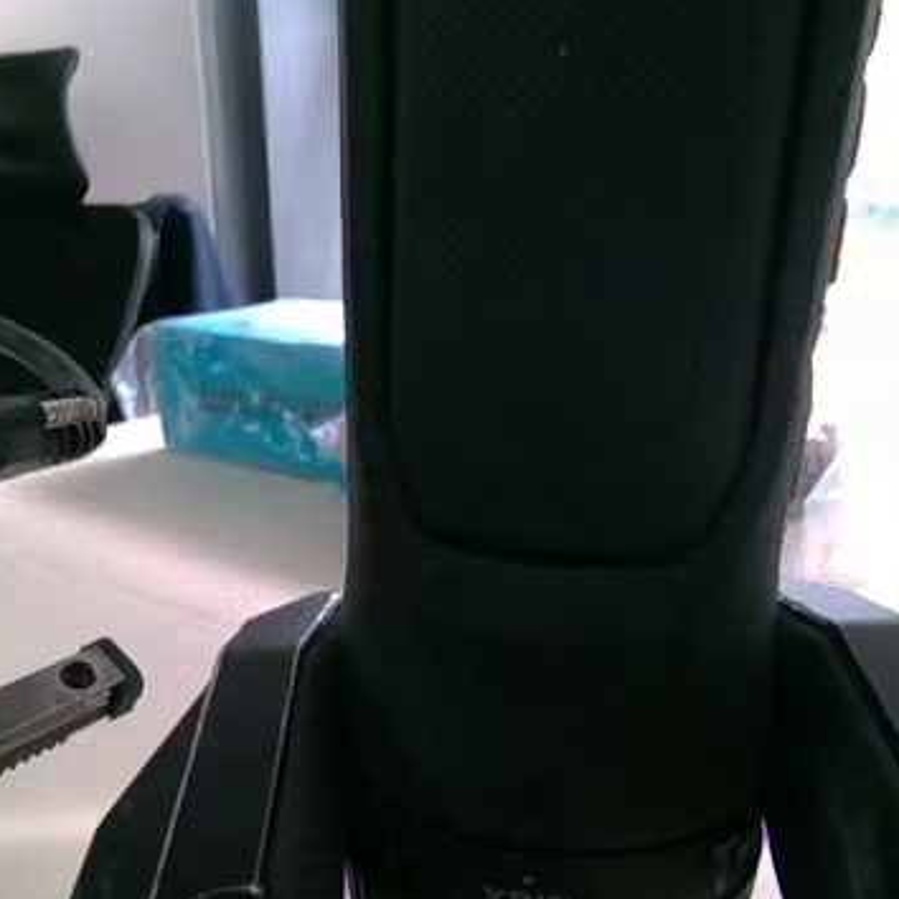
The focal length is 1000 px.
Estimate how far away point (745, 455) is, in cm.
6.7
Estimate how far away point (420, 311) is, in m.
0.067
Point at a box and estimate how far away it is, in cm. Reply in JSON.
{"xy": [250, 379], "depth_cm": 66.7}
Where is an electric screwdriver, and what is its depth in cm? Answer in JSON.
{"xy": [600, 163], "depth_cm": 6.1}
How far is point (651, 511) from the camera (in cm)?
6.7
